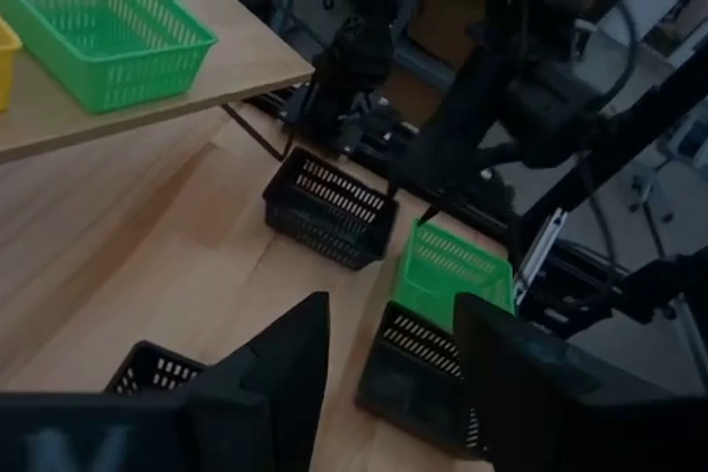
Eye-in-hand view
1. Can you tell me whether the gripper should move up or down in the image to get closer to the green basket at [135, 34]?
Up.
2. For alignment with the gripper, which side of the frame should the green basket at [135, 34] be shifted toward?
Right.
